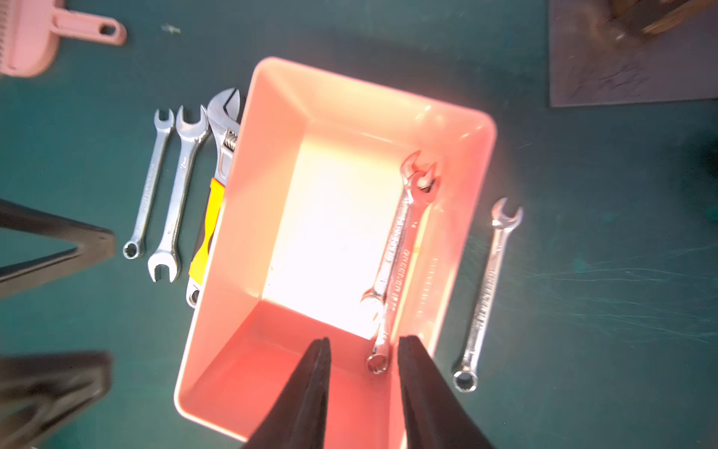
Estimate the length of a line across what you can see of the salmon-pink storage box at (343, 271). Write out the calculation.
Physical size ~ 15.8 cm
Edges: (214, 237), (448, 299)
Size in pixels = sqrt((448 - 214)**2 + (299 - 237)**2) = 242 px
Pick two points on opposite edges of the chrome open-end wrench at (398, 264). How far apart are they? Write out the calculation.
Physical size ~ 18.4 cm
Edges: (369, 371), (425, 171)
Size in pixels = sqrt((425 - 369)**2 + (371 - 171)**2) = 208 px
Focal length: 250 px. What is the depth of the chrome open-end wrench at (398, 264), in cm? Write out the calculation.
Distance from the camera = focal length * physical size / size in pixels = 250 * 18.4 / 208 = 22.1 cm
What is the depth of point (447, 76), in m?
0.234
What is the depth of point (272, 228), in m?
0.237
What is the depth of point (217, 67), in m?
0.256
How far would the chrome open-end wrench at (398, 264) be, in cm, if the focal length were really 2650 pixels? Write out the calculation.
Distance from the camera = focal length * physical size / size in pixels = 2650 * 18.4 / 208 = 234.4 cm
